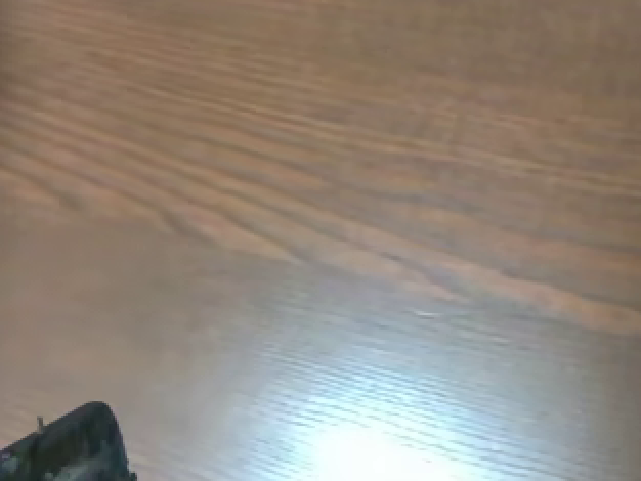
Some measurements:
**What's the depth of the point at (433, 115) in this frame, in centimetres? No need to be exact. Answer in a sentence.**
The estimated depth of the point at (433, 115) from the camera is 39 cm.

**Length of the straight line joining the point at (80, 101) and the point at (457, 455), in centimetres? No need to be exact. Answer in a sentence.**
The point at (80, 101) and the point at (457, 455) sit about 34 cm from each other.

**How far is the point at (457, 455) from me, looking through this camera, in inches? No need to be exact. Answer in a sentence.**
The point at (457, 455) is at a depth of 15 in.

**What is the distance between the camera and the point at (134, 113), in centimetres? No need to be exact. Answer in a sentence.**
The z-distance from the camera to the point at (134, 113) is 47 cm.

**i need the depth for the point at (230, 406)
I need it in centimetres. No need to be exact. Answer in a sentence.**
Along the camera's viewing axis, the point at (230, 406) is 45 cm out.

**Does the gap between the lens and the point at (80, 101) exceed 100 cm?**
No.

